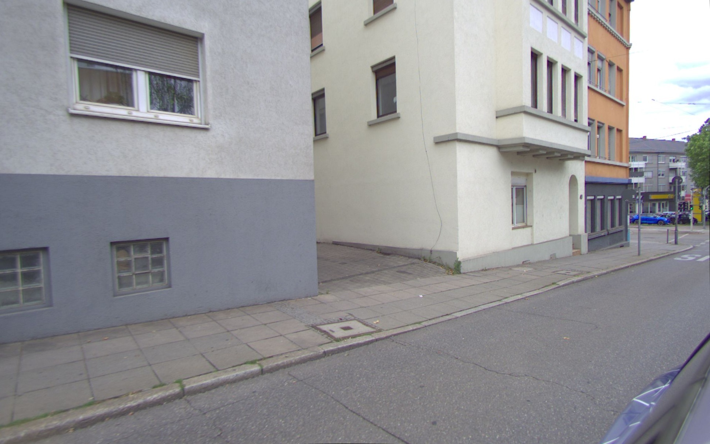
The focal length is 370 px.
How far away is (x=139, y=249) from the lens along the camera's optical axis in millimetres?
5110

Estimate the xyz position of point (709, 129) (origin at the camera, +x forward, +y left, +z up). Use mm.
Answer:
(57299, -55988, 13283)

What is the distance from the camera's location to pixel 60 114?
14.6 ft

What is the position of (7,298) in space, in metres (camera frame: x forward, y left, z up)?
(4.39, 4.10, -0.92)

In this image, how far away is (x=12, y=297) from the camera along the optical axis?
4.40 meters

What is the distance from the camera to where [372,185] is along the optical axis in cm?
1270

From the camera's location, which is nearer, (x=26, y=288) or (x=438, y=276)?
(x=26, y=288)

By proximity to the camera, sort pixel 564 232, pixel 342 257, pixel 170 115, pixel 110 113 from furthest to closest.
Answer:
pixel 564 232
pixel 342 257
pixel 170 115
pixel 110 113

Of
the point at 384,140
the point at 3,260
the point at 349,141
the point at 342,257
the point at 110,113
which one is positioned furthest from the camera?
the point at 349,141

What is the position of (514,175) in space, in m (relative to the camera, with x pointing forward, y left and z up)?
(12.60, -5.63, 1.40)

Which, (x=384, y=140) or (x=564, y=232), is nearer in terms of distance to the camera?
(x=384, y=140)

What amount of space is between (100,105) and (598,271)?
12.6 metres

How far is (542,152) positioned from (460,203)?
495cm

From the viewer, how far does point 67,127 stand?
14.7 feet

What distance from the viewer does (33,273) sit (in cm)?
439

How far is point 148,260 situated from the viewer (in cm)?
516

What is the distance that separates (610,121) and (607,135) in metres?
0.89

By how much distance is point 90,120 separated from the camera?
4.62m

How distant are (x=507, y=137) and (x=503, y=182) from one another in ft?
4.51

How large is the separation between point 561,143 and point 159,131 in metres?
12.1

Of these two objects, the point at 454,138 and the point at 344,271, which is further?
the point at 454,138

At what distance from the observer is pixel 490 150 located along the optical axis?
438 inches

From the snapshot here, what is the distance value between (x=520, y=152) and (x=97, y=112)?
1172 cm
